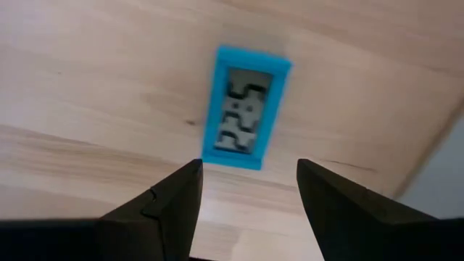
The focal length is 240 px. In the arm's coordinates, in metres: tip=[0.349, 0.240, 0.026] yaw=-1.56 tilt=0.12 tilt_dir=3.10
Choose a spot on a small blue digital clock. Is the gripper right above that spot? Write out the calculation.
Small blue digital clock: pixel (245, 119)
Going straight down, the gripper lands at: (250, 141)
Gap right in the picture ≈ -0.003 m
Gap up in the picture ≈ 0.013 m
Picture right, in the arm's axes = (cos(yaw), sin(yaw)) = (cos(-1.56), sin(-1.56)) = (0.011, -1.000)
Picture up, in the arm's axes = (-sin(yaw), cos(yaw)) = (1.000, 0.011)
Move = gap right × picture right + gap up × picture up = -0.003 × (0.011, -1.000) + 0.013 × (1.000, 0.011) = (0.013, 0.003) m
New position = tip + move = (0.349, 0.240) + (0.013, 0.003) = (0.362, 0.243) m
Length of the move = √(0.013² + 0.003²) = 0.013 m
Lined up (within 0.02 m)? 0.013 < 0.02, so yes
